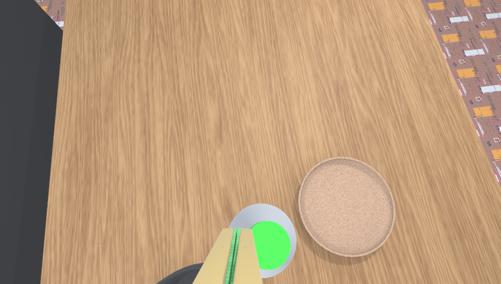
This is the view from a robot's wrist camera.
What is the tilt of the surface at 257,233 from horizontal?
0 deg
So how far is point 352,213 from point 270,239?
233 mm
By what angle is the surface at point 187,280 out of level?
0 deg
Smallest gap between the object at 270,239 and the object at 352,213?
34 mm
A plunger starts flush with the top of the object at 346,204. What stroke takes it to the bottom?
11 mm
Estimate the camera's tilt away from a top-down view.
17 deg
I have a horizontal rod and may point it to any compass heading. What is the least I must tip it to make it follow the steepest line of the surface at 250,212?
65 deg
